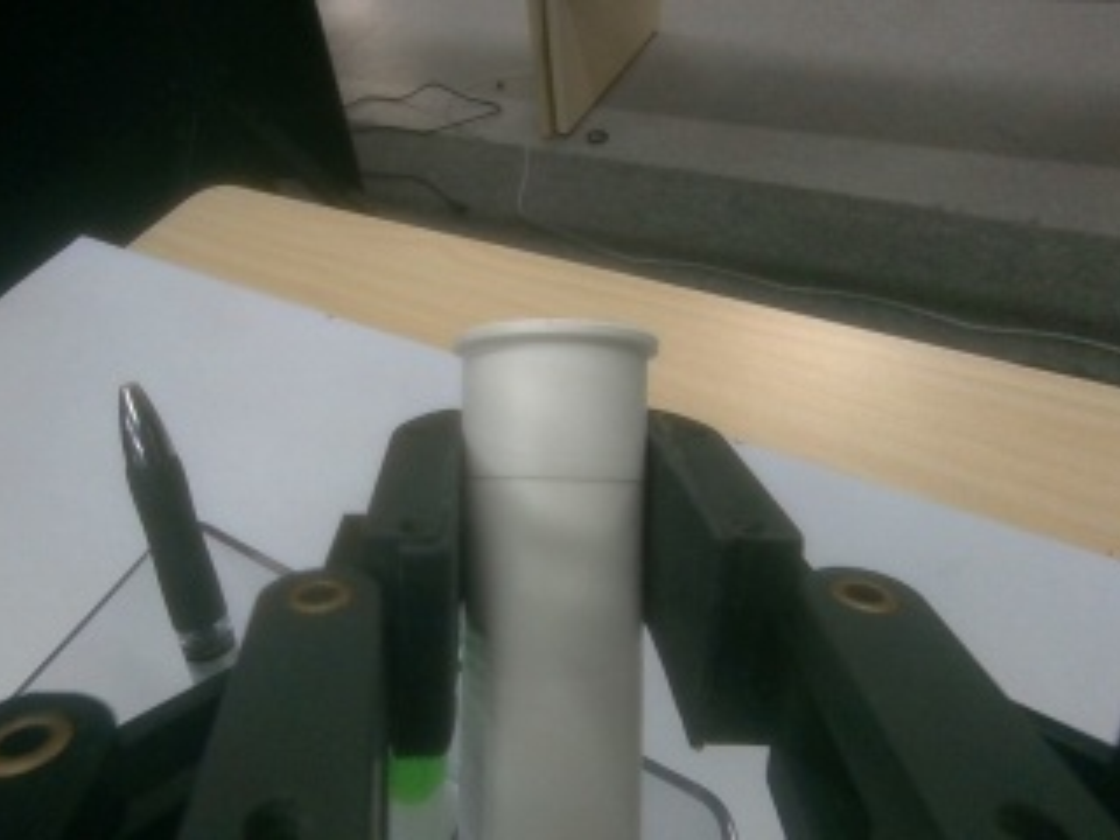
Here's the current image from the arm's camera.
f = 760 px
With respect to the pale wooden board at column 862, row 369, is the flared cap at column 554, row 414 on the right or the left as seen in the photo?
Answer: Left
From the camera's point of view, does the pale wooden board at column 862, row 369 need to move closer or farther to get to the flared cap at column 554, row 414?
Answer: Closer
Would the robot find the flared cap at column 554, row 414 narrow enough for its fingers, which open to 37 millimetres? Return a boolean.
Answer: True
